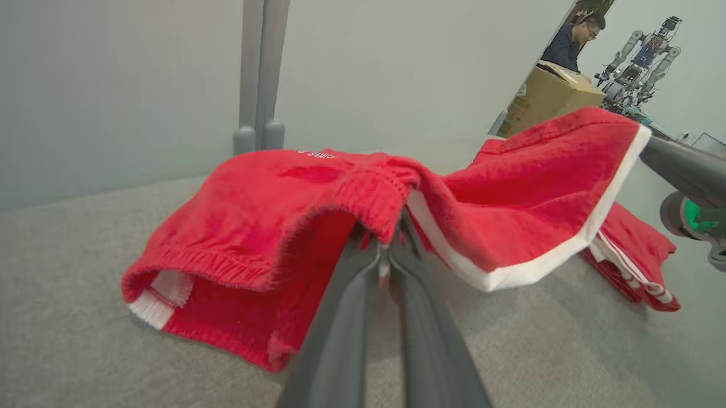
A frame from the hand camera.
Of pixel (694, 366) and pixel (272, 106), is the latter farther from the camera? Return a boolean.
true
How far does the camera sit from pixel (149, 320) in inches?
6.3
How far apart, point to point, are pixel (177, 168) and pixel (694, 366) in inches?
28.9
